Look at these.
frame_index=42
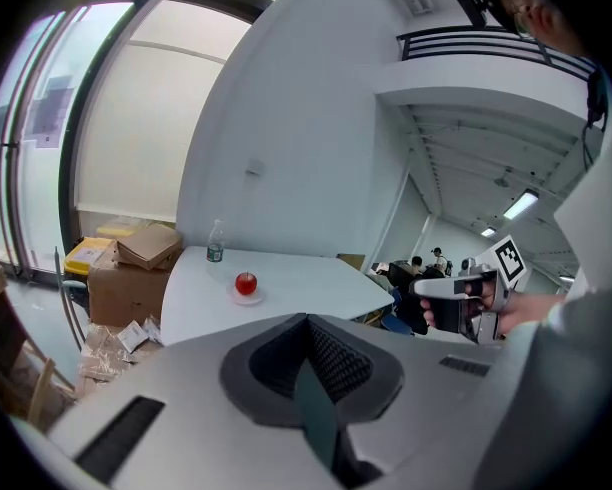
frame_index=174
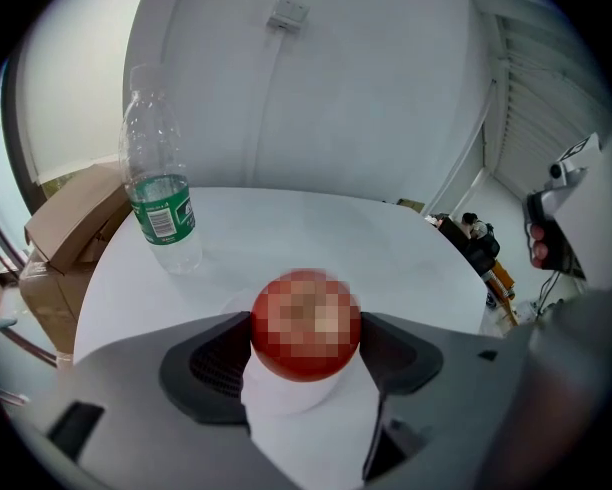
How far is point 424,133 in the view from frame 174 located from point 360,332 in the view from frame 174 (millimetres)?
Close to 1070 mm.
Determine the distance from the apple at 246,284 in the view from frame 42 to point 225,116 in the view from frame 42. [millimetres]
Close to 805 mm.
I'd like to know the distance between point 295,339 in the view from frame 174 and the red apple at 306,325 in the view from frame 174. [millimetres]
roughly 9 mm
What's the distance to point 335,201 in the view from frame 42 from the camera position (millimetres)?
I'd estimate 1240 mm.
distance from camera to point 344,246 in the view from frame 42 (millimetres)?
Somewhere near 1576 mm.
